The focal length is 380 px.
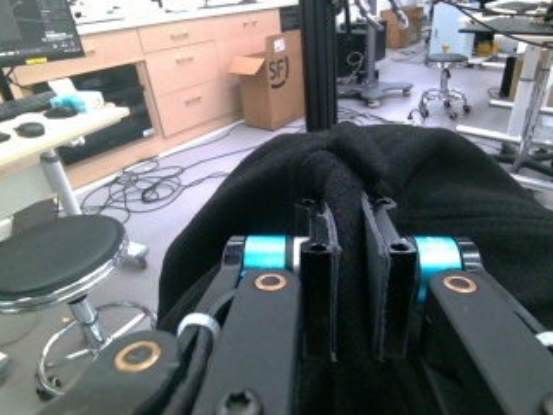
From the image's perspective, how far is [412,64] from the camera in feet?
13.919

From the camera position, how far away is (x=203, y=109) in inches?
108.83

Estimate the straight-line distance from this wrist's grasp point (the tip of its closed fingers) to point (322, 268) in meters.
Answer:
0.033

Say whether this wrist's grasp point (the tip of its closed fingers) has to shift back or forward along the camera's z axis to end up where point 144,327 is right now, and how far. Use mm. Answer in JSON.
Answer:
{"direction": "forward", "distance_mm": 1073}

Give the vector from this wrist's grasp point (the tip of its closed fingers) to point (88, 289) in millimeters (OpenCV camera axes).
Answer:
(-422, 170, 730)

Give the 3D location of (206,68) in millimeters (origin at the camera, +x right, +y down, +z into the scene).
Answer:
(-484, -976, 2672)

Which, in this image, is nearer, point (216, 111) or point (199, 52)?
point (199, 52)

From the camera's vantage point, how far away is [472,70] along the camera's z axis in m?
4.051

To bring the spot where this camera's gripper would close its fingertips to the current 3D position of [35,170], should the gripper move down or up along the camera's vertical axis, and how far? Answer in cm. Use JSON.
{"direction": "up", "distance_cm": 15.3}

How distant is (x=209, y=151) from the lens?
2592mm

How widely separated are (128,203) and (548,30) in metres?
2.109

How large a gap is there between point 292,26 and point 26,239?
111.92 inches

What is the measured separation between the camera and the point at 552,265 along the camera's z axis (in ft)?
0.429

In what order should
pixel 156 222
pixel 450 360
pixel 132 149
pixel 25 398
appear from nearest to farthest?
pixel 450 360, pixel 25 398, pixel 156 222, pixel 132 149

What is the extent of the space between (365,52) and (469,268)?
3.734 metres

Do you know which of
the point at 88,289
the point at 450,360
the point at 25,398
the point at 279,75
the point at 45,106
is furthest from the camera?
the point at 279,75

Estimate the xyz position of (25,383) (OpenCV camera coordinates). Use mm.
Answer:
(-735, 516, 1157)

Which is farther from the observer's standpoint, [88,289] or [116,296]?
[116,296]

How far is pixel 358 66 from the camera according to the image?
3.497 metres

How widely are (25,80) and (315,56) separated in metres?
1.360

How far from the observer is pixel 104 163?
233.6 centimetres

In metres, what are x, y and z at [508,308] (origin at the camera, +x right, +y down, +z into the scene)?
(0.040, 0.017, 0.061)

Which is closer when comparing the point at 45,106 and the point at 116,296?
the point at 45,106

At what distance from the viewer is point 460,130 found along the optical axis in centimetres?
252.6

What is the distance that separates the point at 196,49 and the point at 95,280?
2.111 m

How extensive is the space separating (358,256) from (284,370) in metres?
0.046

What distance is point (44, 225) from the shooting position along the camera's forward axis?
1.002 meters
